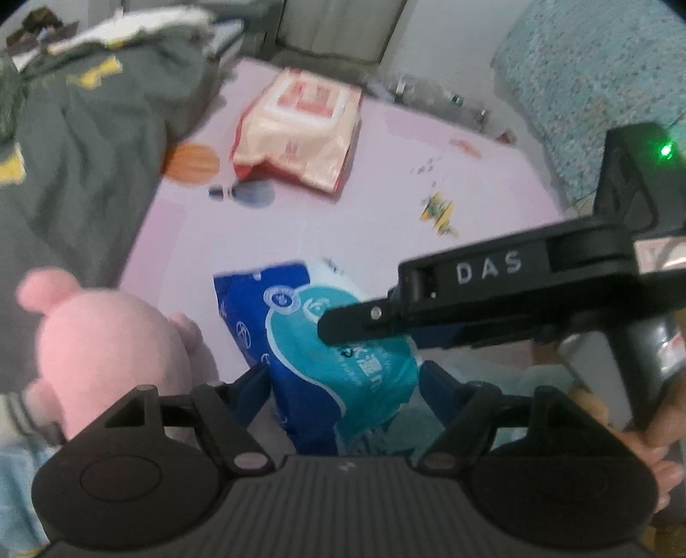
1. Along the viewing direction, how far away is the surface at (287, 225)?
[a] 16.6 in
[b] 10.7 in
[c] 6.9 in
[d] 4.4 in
[b] 10.7 in
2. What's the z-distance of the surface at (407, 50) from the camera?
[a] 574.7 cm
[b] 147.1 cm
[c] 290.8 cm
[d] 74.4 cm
[b] 147.1 cm
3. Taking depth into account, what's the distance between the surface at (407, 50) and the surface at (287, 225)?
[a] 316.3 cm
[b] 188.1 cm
[b] 188.1 cm
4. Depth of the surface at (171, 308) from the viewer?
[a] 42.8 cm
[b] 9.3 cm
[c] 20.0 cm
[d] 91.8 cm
[c] 20.0 cm
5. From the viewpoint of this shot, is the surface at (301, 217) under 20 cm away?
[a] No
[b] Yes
[a] No
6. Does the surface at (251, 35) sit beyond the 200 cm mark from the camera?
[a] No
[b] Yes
[a] No
